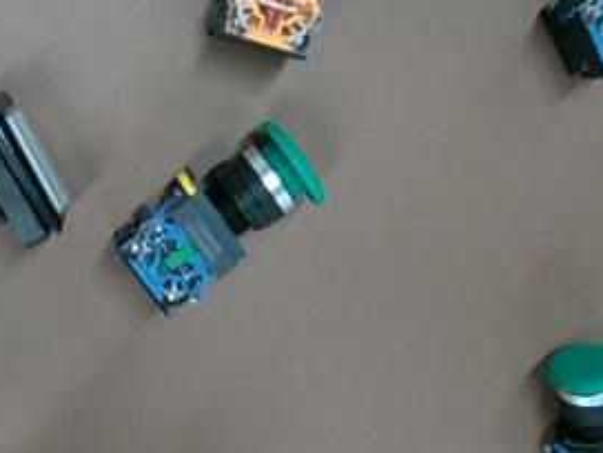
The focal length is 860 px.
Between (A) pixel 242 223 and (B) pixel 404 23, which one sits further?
(B) pixel 404 23

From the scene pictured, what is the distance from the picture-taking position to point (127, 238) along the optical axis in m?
0.318

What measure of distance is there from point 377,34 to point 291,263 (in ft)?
0.322

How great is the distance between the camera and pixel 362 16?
351mm

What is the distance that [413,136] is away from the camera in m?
0.370

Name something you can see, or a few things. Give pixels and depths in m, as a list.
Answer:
- green push buttons [211,223]: 0.321 m

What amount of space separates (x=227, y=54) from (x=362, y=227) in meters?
0.093

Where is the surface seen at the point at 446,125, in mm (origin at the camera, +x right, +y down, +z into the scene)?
(60, -41, 374)

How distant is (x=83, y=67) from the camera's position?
0.322m

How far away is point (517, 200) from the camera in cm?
39.3

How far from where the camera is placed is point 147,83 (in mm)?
331

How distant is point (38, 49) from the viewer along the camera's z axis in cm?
31.6

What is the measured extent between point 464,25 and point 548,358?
0.163 m

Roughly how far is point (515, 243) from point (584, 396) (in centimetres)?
7.7

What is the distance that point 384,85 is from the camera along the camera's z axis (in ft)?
1.184

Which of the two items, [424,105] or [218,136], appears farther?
[424,105]

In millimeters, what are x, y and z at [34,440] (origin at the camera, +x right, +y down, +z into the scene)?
(-113, 90, 348)
